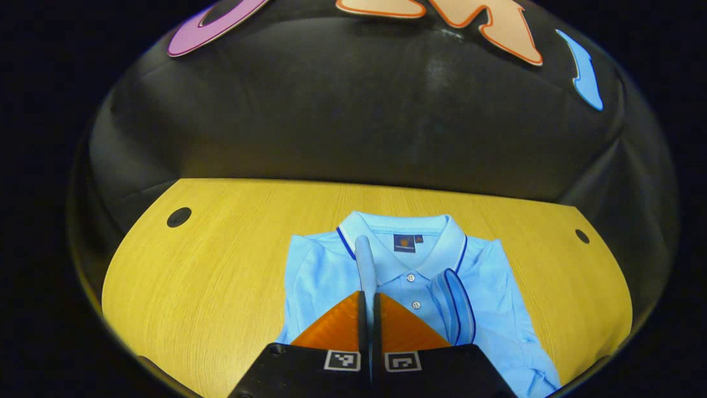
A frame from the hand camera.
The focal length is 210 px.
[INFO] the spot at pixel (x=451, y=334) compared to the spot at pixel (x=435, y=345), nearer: The spot at pixel (x=435, y=345)
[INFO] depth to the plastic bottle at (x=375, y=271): Not in view
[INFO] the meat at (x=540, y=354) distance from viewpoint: Meat not visible
